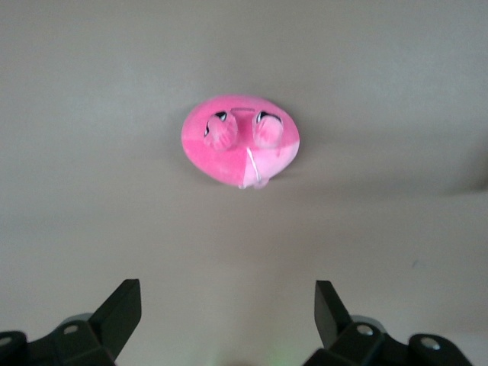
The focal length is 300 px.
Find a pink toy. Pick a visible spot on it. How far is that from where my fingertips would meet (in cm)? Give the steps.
Where the fingertips would meet: at (227, 298), depth ≈ 16.4 cm
Pink toy: at (239, 139), depth ≈ 41.1 cm
Forward = object depth − fingertip depth = 41.1 − 16.4 = 24.7 cm
Right of the fingertips ≈ 0.1 cm
Down from the fingertips ≈ -12.8 cm
Straight-line distance = √(forward² + right² + down²) = √(24.7² + 0.1² + (-12.8)²) = 27.8 cm
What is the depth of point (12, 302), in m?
0.651
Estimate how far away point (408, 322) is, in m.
0.640
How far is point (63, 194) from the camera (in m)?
0.591
